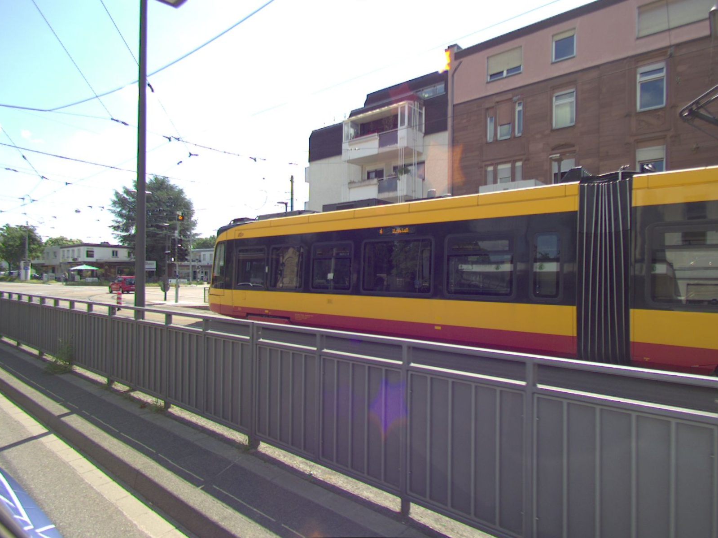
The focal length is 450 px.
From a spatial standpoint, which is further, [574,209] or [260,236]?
[260,236]

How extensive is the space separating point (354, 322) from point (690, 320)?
663 cm

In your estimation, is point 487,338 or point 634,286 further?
point 487,338

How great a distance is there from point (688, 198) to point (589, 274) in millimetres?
1775

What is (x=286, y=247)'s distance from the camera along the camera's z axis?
12624mm

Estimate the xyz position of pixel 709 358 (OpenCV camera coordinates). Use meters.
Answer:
(5.05, 1.25, 6.40)

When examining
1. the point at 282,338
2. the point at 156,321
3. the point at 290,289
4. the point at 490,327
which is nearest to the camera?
the point at 490,327

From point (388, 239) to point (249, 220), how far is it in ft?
21.5

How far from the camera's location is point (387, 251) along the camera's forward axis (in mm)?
13485

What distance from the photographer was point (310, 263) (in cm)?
1191

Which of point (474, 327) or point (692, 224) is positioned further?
point (474, 327)

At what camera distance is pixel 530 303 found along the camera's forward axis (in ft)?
26.4

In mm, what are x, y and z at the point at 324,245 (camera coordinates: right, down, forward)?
(-891, -601, 11608)

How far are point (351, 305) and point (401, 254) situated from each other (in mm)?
2034

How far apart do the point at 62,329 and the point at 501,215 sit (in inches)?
294

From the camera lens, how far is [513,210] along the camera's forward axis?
836 centimetres

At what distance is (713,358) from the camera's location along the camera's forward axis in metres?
6.34

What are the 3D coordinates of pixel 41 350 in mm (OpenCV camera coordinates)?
(-5275, 1315, 7483)

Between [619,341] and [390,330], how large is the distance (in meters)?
4.58

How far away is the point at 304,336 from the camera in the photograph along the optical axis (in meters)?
12.1

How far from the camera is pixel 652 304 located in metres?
6.82

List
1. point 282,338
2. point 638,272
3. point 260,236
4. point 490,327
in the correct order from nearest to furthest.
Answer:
point 638,272 < point 490,327 < point 282,338 < point 260,236

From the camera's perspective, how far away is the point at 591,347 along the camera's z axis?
7507 mm
